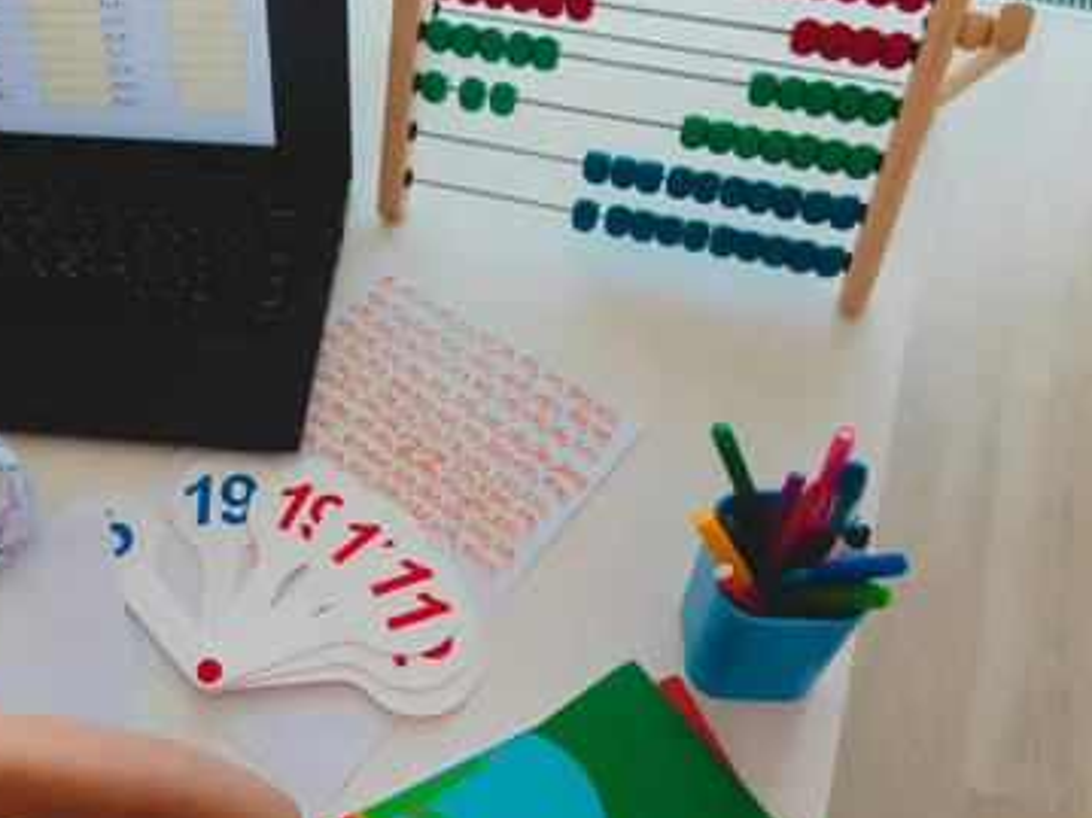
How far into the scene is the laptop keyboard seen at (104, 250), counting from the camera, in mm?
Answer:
The camera is 1269 millimetres from the laptop keyboard seen at (104, 250).
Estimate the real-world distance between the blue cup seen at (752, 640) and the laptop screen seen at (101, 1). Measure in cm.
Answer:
It comes to 58.9 centimetres.
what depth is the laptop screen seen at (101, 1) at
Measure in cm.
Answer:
123.8 centimetres, roughly.
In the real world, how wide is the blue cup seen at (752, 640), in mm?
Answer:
Approximately 85 millimetres.
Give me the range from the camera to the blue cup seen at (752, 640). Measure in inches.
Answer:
It's about 40.6 inches away.
